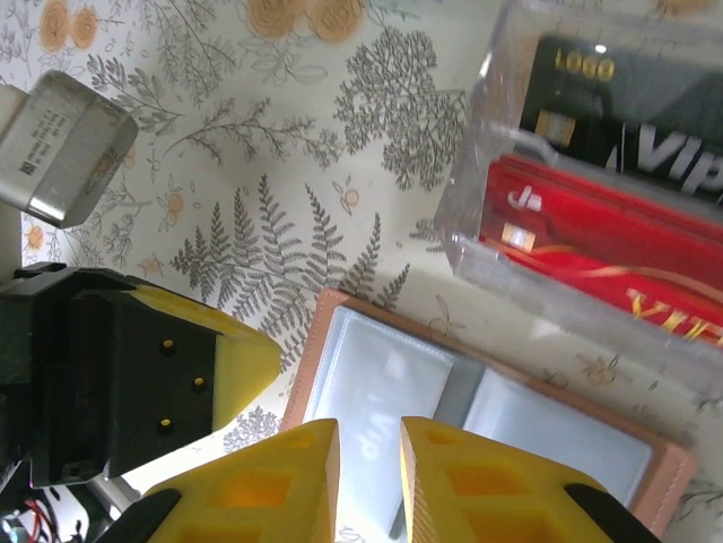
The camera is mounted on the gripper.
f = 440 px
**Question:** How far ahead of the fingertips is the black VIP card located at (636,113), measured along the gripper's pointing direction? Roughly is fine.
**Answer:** Around 0.05 m to go.

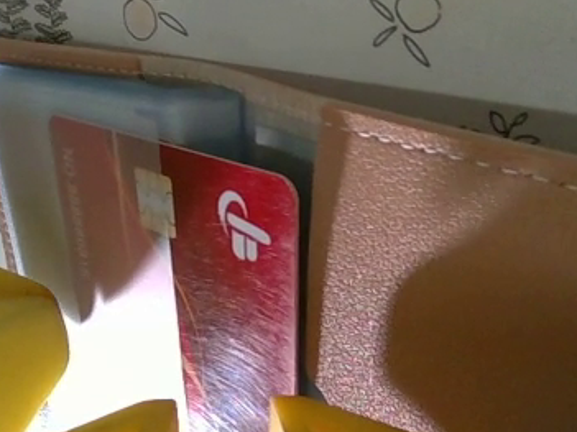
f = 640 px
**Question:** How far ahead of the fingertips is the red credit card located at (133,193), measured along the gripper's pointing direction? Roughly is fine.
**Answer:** Around 0.03 m to go.

